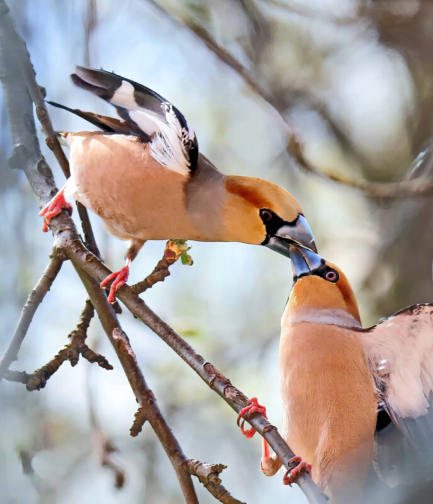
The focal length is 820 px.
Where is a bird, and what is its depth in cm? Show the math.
Pixel: (164, 180)
Edges: (49, 102), (315, 248)
Span in pixels = √((315 − 49)² + (248 − 102)²) = 303 px
True span ≈ 14.0 cm
Distance = focal length × true span ÷ span in pixels = 820 × 14.0 ÷ 303 = 37.9 cm
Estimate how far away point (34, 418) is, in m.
0.420
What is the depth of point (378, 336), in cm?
35.4
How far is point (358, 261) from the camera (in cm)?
40.9
